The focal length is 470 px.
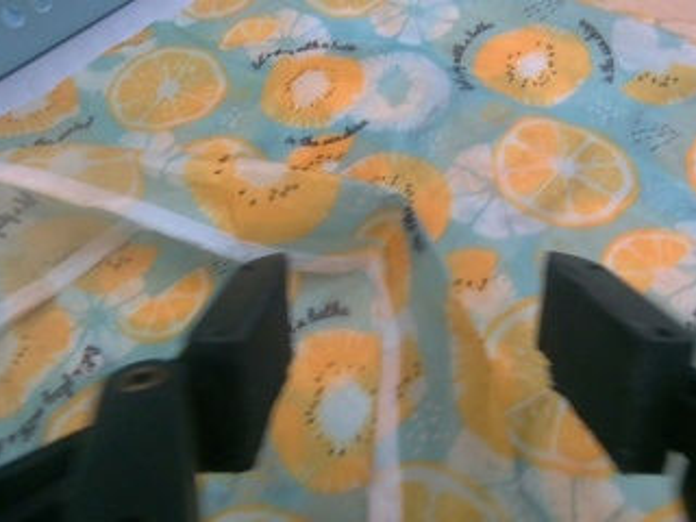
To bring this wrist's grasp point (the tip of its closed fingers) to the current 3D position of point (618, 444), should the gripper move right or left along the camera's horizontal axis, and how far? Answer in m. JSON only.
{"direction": "right", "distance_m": 0.028}

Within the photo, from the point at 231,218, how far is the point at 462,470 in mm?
109

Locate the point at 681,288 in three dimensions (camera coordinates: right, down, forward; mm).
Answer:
(104, 8, 141)

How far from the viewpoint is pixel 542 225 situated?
0.523ft

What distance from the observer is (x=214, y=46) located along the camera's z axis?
0.747 ft

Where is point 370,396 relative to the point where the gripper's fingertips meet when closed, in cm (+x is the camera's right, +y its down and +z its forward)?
(-0.8, 3.4, 2.8)

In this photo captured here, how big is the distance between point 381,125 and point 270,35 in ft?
0.272

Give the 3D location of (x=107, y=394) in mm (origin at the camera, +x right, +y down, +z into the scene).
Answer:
(-32, 18, 65)

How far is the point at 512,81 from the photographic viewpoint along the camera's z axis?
0.634 feet

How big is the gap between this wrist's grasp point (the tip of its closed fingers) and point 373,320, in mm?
42

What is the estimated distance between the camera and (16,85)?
0.242m

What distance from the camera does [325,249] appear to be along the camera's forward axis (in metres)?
0.164

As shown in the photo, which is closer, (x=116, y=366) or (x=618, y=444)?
(x=618, y=444)

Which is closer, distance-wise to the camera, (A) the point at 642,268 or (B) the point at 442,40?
(A) the point at 642,268

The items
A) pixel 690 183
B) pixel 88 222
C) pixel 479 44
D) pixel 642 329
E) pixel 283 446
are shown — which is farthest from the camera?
pixel 479 44

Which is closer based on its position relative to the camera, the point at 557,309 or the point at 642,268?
the point at 557,309

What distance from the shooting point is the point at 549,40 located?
0.199m

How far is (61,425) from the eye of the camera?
0.147m

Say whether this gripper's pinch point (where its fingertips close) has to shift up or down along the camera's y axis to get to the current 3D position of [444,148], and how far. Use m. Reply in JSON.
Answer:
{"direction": "up", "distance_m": 0.050}

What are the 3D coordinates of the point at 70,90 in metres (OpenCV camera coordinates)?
(-0.127, -0.079, 0.223)

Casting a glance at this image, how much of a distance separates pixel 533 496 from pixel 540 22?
0.191m

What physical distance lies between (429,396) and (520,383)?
2.7 centimetres

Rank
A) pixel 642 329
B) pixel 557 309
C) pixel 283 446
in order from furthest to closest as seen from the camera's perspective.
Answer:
pixel 283 446 → pixel 557 309 → pixel 642 329

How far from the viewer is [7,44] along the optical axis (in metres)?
0.238

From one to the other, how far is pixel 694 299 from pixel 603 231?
0.034m

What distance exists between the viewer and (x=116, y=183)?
17.5 cm

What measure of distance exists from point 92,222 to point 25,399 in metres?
0.064
